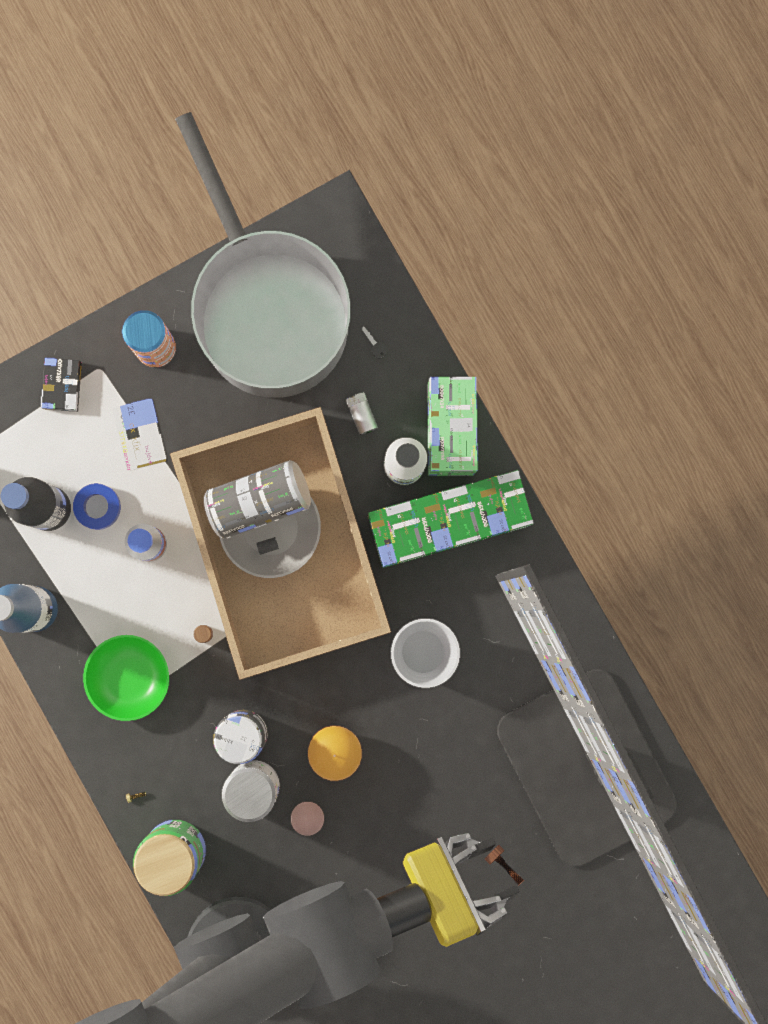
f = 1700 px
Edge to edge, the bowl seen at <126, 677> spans eleven centimetres.
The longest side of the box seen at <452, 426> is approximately thirteen centimetres.
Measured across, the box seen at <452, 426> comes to six centimetres.
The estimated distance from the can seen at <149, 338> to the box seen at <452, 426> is forty centimetres.
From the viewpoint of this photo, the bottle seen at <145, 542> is two hundred thirteen centimetres away.
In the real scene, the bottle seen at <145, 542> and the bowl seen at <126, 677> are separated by twenty centimetres, point to point.
